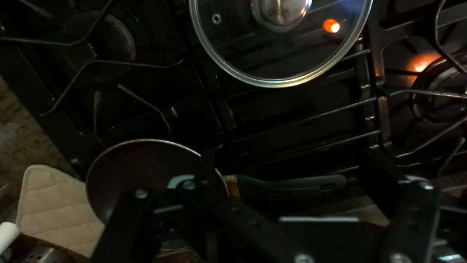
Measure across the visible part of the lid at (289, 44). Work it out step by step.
True size ≈ 17.1 cm
Endpoints: (201, 44), (353, 44)
Size in pixels = 353 - 201 = 152 px
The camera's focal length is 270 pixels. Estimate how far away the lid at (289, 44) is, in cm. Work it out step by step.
Distance = focal length * true size / size in pixels = 270 * 17.1 / 152 = 30.4 cm
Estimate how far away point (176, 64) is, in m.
0.33
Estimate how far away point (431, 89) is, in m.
0.35
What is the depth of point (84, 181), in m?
0.48
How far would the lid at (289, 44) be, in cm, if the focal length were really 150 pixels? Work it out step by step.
Distance = focal length * true size / size in pixels = 150 * 17.1 / 152 = 16.9 cm
